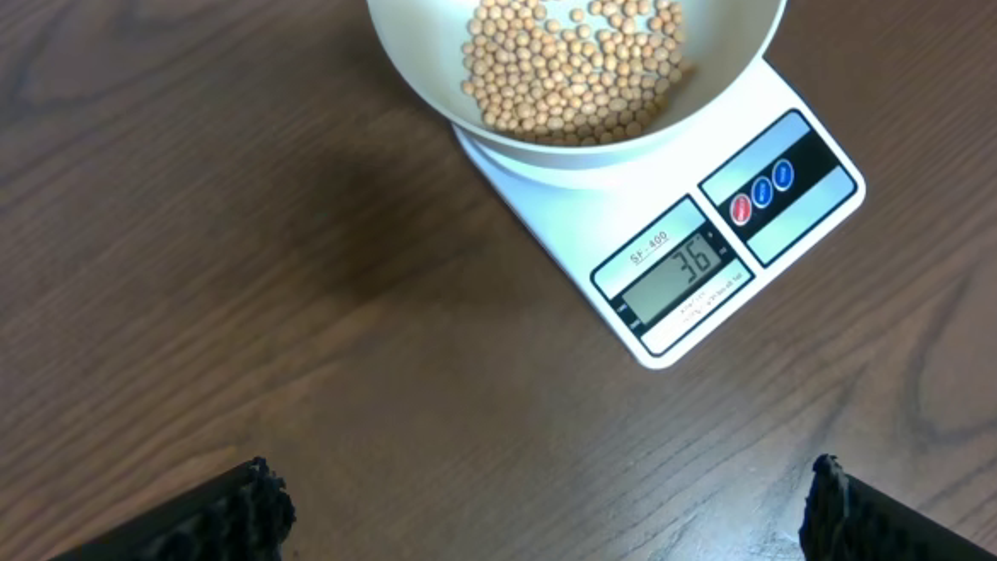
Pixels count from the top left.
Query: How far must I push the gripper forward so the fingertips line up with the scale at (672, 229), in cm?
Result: Roughly 20.4 centimetres ahead of the tips.
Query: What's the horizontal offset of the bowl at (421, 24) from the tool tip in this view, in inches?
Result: My estimate is 2.3 inches left.
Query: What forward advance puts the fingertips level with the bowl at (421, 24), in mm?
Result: Around 216 millimetres forward.
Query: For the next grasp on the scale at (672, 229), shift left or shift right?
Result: I'd say right.
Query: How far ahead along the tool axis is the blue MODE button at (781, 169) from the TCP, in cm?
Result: About 22.0 centimetres.
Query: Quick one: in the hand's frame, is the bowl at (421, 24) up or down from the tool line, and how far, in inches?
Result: Move 3.0 inches up.
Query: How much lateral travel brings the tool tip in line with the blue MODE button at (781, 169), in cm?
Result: Maybe 12.1 centimetres right.
